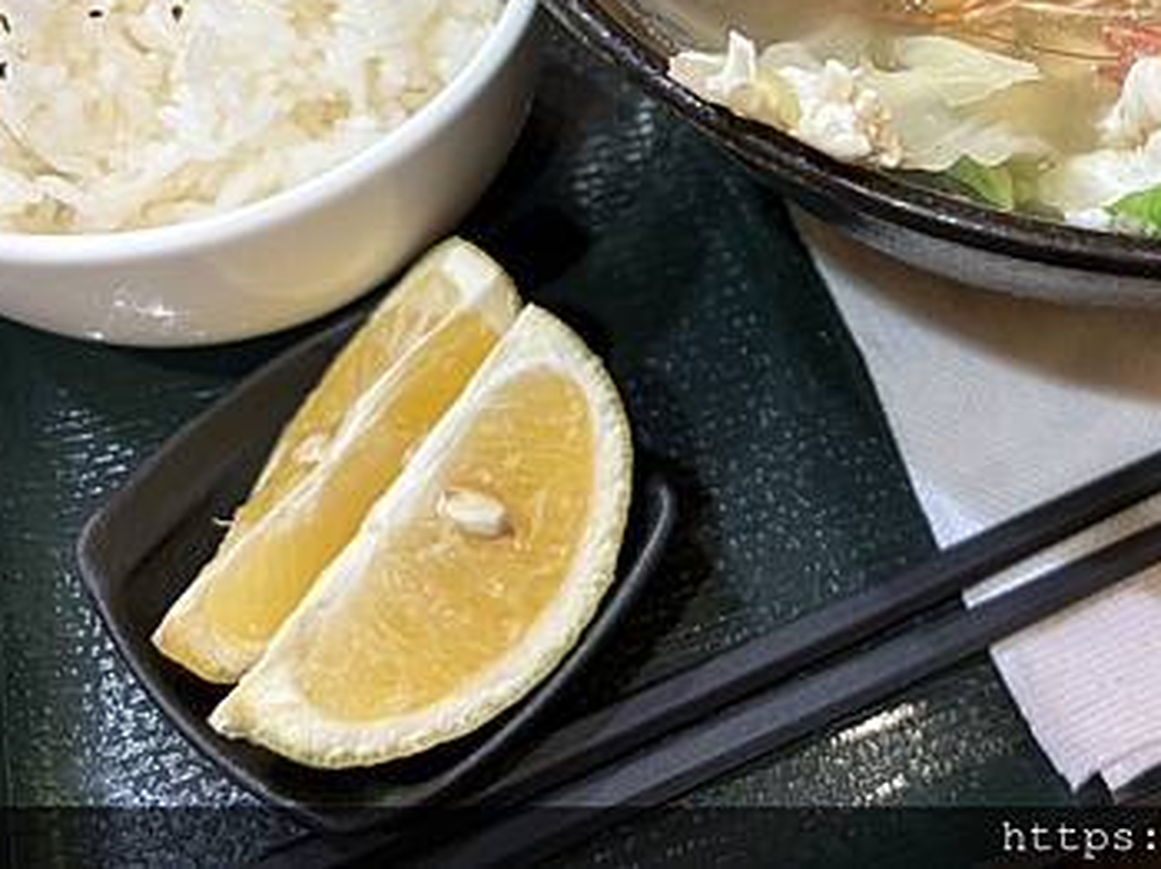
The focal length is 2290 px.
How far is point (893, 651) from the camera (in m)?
0.336
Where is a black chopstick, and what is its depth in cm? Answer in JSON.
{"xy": [937, 578], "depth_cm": 33.7}
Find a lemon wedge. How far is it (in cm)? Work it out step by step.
Location: (456, 568)
Opposite edges: (300, 761), (608, 379)
Apparent size = sqrt((608 - 300)**2 + (761 - 379)**2) = 491 px
True size ~ 6.9 cm
Depth = focal length * true size / apparent size = 2290 * 6.9 / 491 = 32.2 cm
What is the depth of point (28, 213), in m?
0.343
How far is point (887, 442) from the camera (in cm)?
36.1
